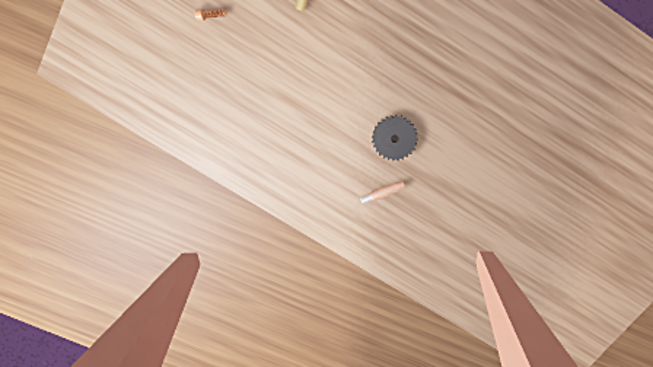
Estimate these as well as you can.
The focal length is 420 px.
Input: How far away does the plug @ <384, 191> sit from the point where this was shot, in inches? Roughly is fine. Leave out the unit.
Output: 15
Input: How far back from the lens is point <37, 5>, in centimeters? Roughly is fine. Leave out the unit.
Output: 40
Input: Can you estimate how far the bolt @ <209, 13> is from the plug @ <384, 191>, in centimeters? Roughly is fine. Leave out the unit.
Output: 22
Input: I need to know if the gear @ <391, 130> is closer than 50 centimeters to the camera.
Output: yep
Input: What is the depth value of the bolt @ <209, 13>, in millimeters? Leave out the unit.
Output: 369
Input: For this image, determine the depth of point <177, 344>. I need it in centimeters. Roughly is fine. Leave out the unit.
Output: 49
